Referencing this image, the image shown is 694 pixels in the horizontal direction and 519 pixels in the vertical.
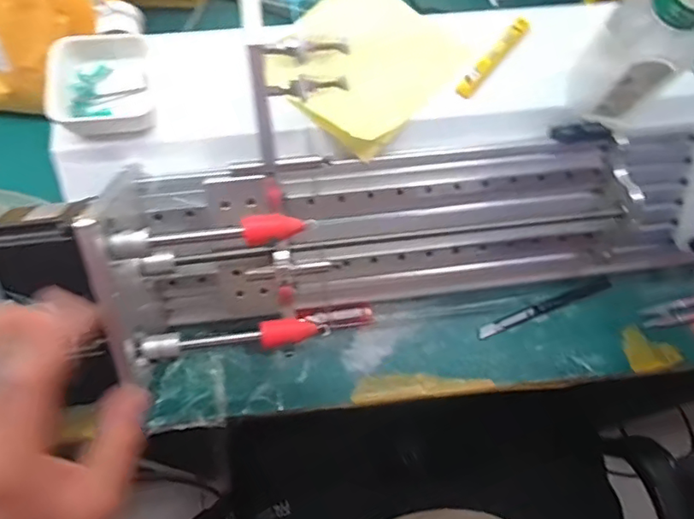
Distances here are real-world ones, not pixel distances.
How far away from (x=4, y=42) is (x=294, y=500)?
573 mm

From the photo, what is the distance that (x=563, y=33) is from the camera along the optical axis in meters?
0.498

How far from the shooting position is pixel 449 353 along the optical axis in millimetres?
531

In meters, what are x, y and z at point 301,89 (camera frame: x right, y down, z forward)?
(-0.034, -0.126, 0.415)

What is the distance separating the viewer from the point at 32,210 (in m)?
0.355

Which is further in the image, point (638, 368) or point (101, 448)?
point (638, 368)

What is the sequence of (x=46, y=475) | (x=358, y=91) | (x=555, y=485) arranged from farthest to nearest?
(x=555, y=485) > (x=358, y=91) > (x=46, y=475)

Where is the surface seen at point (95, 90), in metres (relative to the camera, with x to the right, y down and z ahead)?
(-0.204, -0.137, 0.455)

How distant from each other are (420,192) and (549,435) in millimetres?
406

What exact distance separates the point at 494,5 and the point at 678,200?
0.353 metres

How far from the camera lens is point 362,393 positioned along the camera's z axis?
1.695 ft

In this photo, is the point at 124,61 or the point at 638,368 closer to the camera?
the point at 124,61

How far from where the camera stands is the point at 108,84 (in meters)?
0.456

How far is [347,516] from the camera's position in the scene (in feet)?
2.239

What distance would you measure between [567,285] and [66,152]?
18.81 inches

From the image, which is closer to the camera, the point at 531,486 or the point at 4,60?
the point at 4,60

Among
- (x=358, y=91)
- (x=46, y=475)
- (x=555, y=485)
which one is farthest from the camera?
(x=555, y=485)

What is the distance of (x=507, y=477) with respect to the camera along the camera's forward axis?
71.1 centimetres

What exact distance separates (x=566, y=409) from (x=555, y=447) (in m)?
0.049

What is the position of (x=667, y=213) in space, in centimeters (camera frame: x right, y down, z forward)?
(30.5, -4.3, 53.2)

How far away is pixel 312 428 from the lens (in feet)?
2.295

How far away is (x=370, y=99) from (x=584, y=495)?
53.1 centimetres

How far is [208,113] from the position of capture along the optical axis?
0.458m
